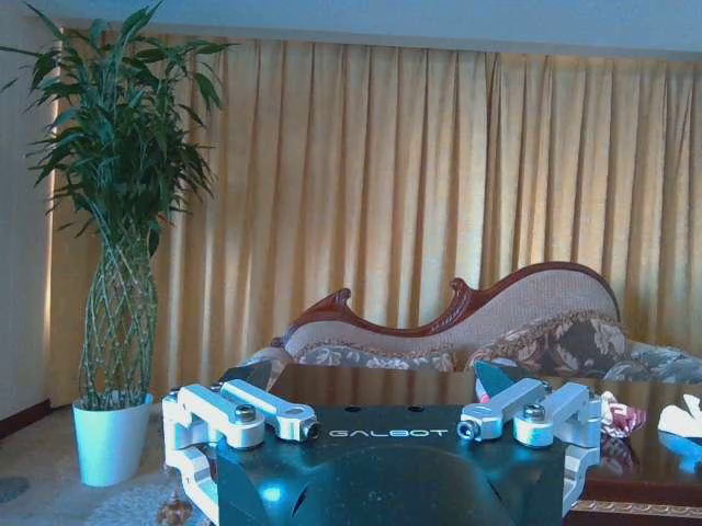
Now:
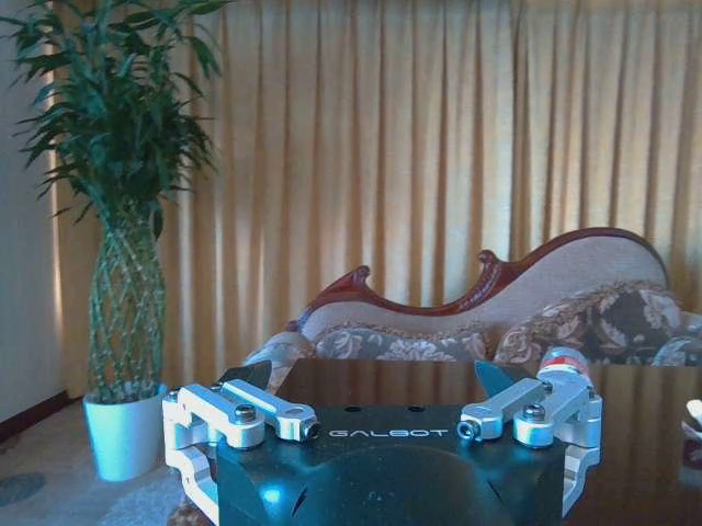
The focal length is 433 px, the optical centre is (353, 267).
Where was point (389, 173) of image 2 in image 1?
[372, 203]
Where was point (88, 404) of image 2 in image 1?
[77, 410]
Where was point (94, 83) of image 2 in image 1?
[106, 112]
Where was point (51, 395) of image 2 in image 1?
[33, 403]
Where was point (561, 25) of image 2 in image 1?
[530, 79]
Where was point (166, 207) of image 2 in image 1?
[162, 226]
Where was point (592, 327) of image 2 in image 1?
[549, 351]
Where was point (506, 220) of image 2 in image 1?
[477, 251]
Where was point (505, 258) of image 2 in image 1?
[475, 286]
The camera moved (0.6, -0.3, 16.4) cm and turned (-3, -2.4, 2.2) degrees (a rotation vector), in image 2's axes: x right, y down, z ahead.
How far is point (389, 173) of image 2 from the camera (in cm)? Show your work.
In image 1: (372, 203)
Lens distortion: small
Without the rotation = (372, 203) rotated by (3, 2.4, -2.2) degrees = (388, 178)
Parallax in y = 178 - 173 = 5 px, too small to triangulate
Depth by eye ≈ 245.0 cm
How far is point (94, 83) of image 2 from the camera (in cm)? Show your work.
In image 1: (106, 112)
Lens distortion: small
Without the rotation = (106, 112) rotated by (3, 2.4, -2.2) degrees = (119, 99)
Parallax in x = 119 - 94 = 25 px
Pixels from centre = 119 - 353 = -234 px
Depth = (focal length · move right - pixels from centre · move ahead) / parallax = (433 · 0.6 - (-234) · 16.4) / 25 = (259.8 - (-3837.6)) / 25 = 4097.4 / 25 = 163.9 cm
